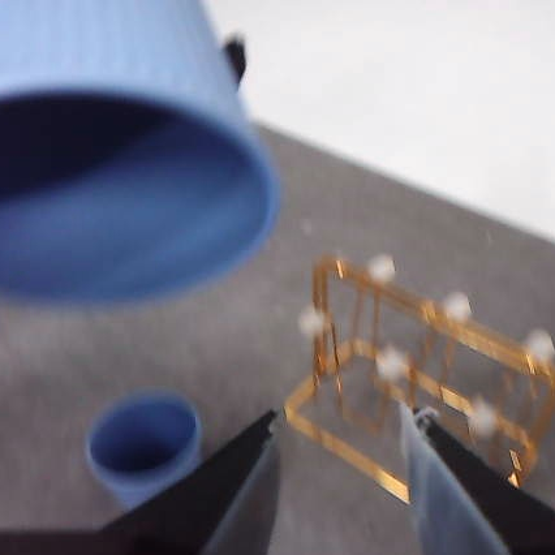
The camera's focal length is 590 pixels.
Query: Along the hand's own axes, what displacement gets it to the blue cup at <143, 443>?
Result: 7.0 in left, 8.5 in down and 12.4 in forward.
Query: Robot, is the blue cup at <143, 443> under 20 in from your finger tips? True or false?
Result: True.
